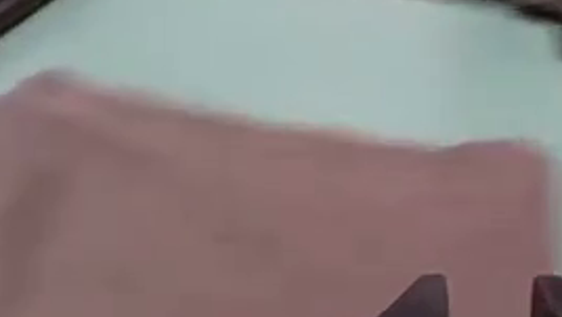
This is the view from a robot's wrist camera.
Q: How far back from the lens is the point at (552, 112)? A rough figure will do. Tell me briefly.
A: 472 millimeters.
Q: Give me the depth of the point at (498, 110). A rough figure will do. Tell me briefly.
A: Estimated at 475 millimeters.
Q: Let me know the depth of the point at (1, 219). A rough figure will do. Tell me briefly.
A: Depth: 384 millimeters.
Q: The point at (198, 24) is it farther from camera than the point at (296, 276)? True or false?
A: true
